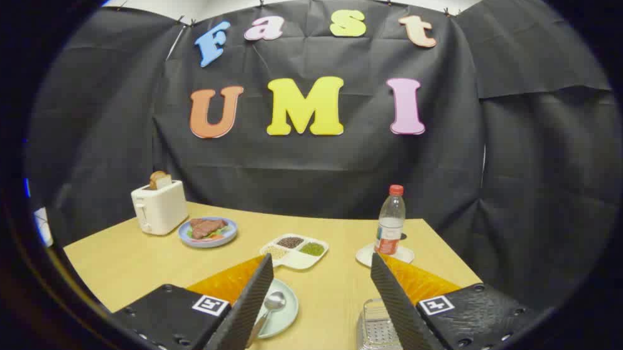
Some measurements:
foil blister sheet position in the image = not in the image
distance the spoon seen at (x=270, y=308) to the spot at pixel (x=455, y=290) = 341 mm
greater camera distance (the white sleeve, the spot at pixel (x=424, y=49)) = no white sleeve visible
